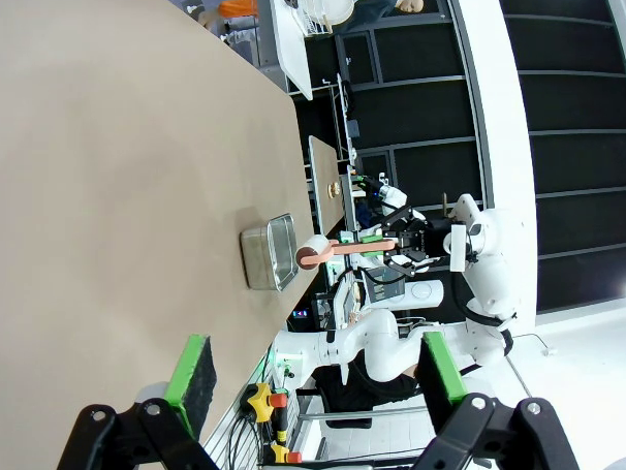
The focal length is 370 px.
Prompt: closest to cam between point (144, 148) and point (343, 189)?
A. point (343, 189)
B. point (144, 148)
Response: B

Prompt: closest to cam between point (91, 254) and point (524, 103)?
A. point (91, 254)
B. point (524, 103)
Response: A

Prompt: closest to cam between point (606, 146) and point (187, 106)?
A. point (606, 146)
B. point (187, 106)
Response: B

Prompt: What depth would a depth sensor at the camera report for point (383, 440)?
A. 5.4 ft
B. 8.7 ft
Response: B

Prompt: What's the spatial distance between point (343, 189) and point (144, 148)?
A. 5.5 ft
B. 8.5 ft
C. 3.6 ft
D. 2.3 ft
Response: B

Prompt: Estimate the real-world distance between point (606, 146) and point (187, 106).
A. 53.3 ft
B. 28.2 ft
C. 14.9 ft
D. 7.9 ft
Response: C

